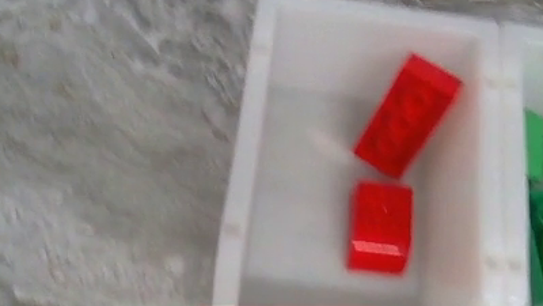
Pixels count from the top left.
Input: If this photo were printed on thin paper and viewed from the printed side, on which side would the red lego at 379,241 be: right or left?
Output: right
Input: If a crop mistakenly cut the red lego at 379,241 out of the photo, which half was kept, right or left?
Output: left
